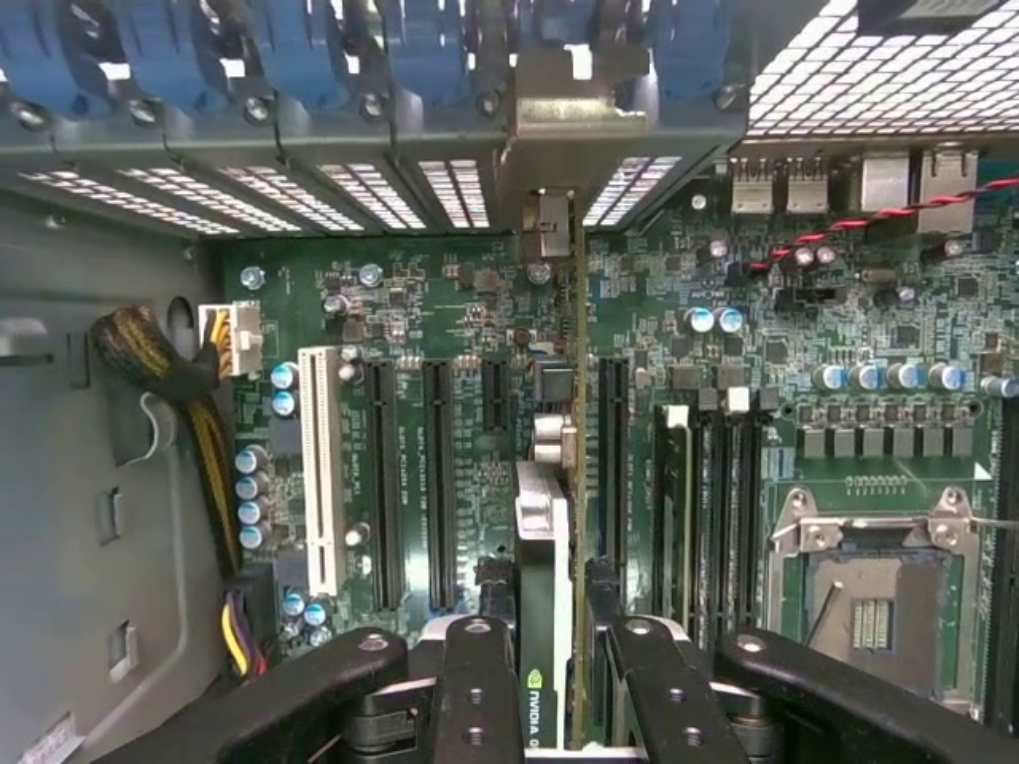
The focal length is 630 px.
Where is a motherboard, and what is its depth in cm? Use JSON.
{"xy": [790, 428], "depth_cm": 22.2}
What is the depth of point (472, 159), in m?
0.12
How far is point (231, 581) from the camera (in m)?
0.21
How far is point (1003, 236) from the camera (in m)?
0.22
